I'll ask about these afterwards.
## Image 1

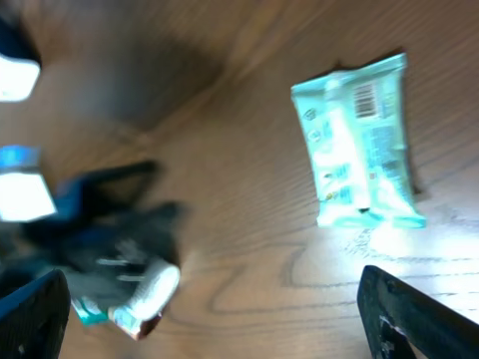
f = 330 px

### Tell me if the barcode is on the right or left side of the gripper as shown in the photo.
right

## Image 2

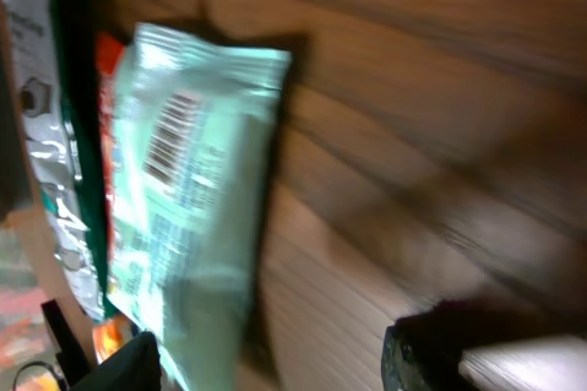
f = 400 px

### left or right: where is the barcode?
left

